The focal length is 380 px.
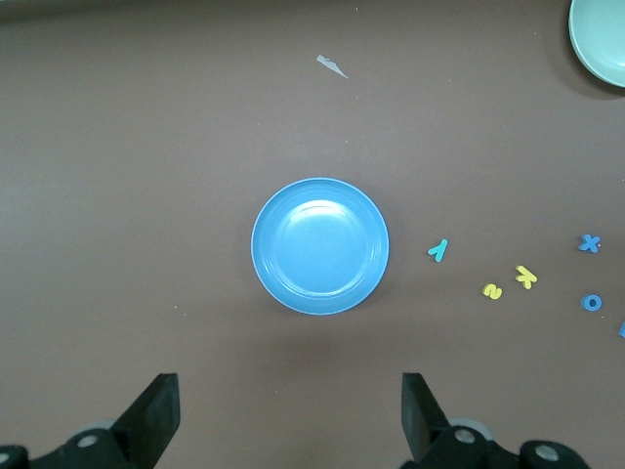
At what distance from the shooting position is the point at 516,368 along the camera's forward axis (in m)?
0.570

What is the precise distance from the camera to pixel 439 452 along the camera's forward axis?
0.321 feet

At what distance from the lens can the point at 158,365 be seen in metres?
0.587

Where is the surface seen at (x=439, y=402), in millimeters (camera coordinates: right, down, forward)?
(191, 250, 576)

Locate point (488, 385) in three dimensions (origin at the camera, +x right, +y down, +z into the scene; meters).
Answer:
(0.264, 0.223, 0.573)

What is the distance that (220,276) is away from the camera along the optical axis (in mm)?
575

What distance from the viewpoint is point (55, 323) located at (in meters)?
0.588

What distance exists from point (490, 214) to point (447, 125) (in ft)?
0.477

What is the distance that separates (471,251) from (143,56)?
567 mm

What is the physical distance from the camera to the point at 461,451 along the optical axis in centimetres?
9.8

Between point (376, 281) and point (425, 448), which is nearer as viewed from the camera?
point (425, 448)

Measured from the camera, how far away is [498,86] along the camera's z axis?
545 mm

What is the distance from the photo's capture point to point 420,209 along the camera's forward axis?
0.559 metres

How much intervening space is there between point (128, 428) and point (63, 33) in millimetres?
655

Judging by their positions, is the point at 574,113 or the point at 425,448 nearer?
the point at 425,448

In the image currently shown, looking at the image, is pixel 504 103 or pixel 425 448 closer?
pixel 425 448

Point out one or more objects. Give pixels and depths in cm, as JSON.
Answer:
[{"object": "blue plate", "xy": [320, 245], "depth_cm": 55.9}]

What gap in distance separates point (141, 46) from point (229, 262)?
346 mm
